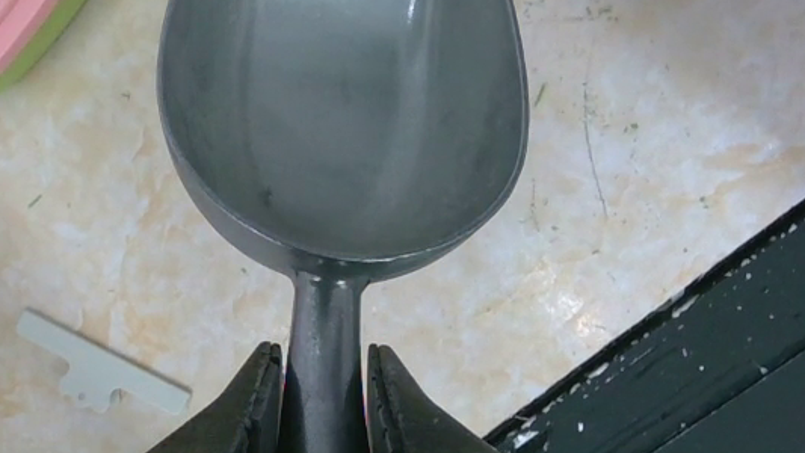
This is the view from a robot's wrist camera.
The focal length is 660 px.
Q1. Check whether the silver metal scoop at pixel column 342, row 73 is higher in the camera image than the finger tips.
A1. yes

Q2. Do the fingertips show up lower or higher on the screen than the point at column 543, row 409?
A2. higher

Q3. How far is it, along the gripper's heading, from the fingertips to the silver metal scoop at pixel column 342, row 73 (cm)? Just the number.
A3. 6.0

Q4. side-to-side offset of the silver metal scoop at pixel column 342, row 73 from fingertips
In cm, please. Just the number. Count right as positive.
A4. 0.3

